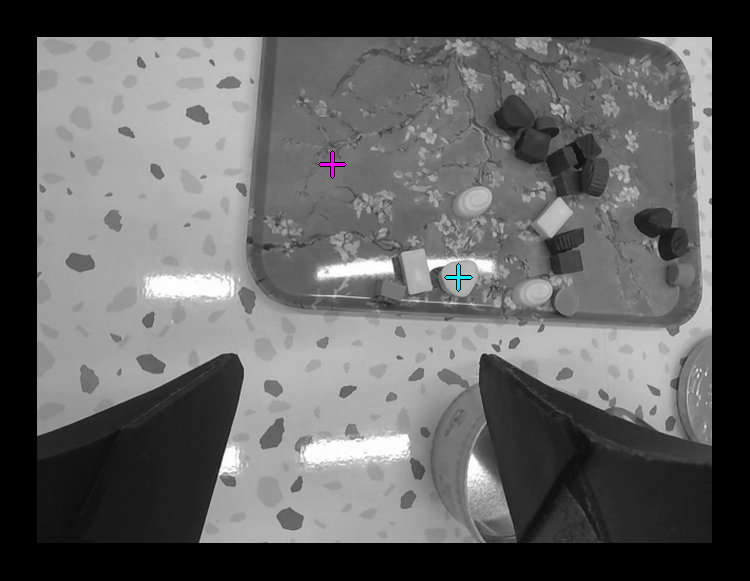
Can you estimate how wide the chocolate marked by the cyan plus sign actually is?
3.4 cm.
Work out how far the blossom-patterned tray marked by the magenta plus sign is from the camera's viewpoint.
35.2 cm.
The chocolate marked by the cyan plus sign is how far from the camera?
34.9 cm.
